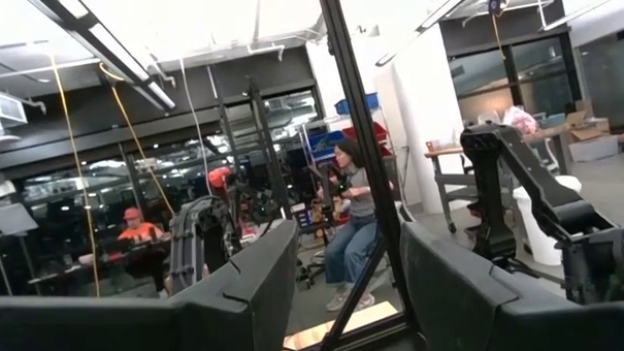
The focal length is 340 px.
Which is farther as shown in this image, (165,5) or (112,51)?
(165,5)

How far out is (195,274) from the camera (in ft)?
1.612

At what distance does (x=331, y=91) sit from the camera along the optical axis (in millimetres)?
4751

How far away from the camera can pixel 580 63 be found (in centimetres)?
483.0

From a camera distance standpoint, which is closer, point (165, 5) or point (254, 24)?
point (165, 5)

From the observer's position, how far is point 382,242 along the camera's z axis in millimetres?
788

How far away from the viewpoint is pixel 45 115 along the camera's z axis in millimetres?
4321

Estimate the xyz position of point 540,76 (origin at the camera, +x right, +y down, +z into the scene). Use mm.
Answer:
(3444, -1481, 4899)

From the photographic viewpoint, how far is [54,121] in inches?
170.50

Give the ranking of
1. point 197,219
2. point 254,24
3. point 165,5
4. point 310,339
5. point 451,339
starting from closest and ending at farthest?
point 451,339 < point 197,219 < point 310,339 < point 165,5 < point 254,24

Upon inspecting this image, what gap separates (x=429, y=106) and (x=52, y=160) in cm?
503.3

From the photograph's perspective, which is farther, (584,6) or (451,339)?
(584,6)

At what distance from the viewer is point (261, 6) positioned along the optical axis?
11.952 ft

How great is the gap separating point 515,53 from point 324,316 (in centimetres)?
470.2

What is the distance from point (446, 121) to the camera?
4.635m

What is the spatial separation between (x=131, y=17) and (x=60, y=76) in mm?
1485

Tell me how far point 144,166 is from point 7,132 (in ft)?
5.516

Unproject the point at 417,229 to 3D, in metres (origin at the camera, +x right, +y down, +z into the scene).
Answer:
(0.030, 0.015, 0.094)

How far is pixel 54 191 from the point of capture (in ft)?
14.034

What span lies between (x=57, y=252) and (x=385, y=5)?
5.128 meters

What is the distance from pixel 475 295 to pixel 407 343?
2.831 ft

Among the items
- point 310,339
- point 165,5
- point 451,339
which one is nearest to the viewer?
point 451,339

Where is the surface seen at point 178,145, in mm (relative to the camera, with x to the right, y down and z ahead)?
(-1778, -406, 4519)
